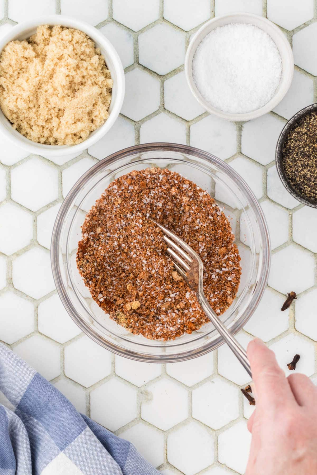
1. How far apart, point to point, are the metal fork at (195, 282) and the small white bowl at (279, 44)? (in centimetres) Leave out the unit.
19.9
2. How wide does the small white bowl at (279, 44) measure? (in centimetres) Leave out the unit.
8.5
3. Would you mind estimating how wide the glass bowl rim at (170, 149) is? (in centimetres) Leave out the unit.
17.5
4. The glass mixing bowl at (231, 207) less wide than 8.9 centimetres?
No.
